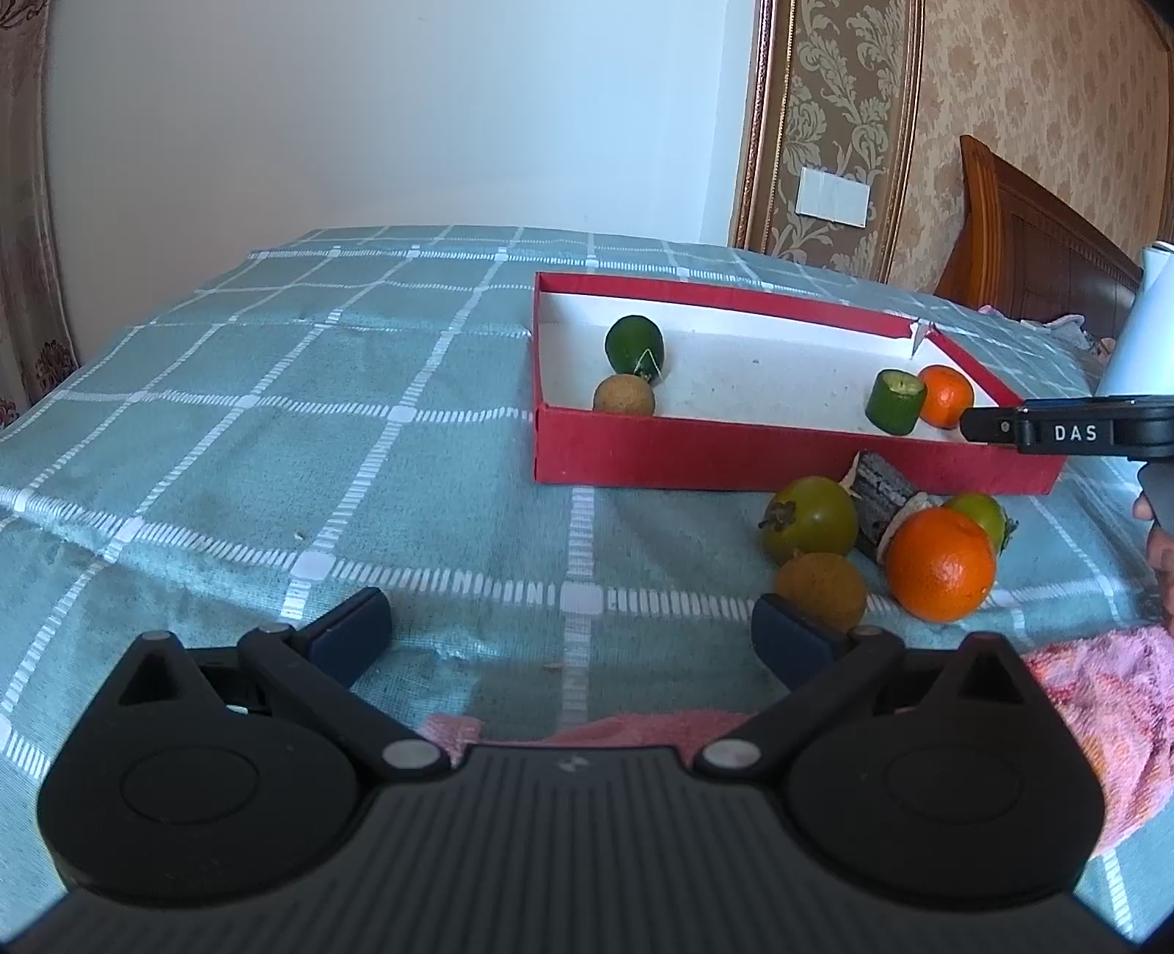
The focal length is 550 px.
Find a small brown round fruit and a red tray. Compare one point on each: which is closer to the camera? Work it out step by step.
Small brown round fruit: at (621, 392), depth ≈ 23.0 cm
Red tray: at (764, 389), depth ≈ 29.5 cm
Comparison: 23.0 < 29.5
Answer: small brown round fruit
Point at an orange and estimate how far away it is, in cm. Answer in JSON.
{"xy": [939, 561], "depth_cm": 14.7}
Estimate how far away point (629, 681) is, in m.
0.140
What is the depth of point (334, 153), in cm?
68.4
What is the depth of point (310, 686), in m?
0.073
